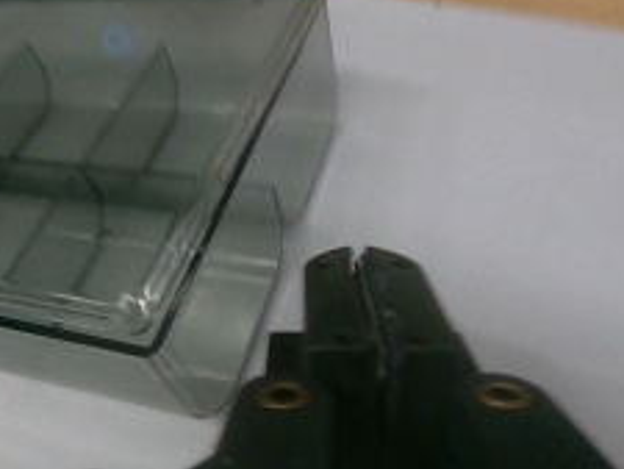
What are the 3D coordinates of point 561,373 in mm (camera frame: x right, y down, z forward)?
(59, 33, 143)

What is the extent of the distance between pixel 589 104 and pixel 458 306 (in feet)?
0.293

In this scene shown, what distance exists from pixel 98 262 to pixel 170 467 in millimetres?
77

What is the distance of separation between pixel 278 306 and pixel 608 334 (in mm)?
84

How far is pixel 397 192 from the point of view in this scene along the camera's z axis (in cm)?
18.7

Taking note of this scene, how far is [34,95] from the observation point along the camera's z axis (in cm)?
24.4

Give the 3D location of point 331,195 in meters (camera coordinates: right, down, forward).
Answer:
(0.006, -0.012, 0.191)

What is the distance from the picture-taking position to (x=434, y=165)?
0.632 feet

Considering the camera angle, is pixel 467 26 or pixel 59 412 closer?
pixel 59 412

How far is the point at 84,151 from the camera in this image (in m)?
0.222

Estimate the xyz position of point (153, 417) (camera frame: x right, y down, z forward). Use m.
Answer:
(-0.040, 0.047, 0.150)

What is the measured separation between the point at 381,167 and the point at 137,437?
10.8 cm

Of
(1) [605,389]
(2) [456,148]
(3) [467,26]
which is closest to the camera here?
(1) [605,389]

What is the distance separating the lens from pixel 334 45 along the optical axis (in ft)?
0.791

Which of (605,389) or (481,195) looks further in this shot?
(481,195)

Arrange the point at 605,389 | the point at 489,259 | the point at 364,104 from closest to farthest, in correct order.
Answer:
the point at 605,389 → the point at 489,259 → the point at 364,104

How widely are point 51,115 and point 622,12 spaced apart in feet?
0.767

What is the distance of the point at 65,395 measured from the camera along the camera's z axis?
0.158m

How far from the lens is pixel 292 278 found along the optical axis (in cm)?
17.3

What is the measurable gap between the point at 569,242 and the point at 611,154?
0.037 m

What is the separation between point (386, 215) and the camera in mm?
182

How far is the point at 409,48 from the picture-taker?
9.17 inches

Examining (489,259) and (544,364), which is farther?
(489,259)
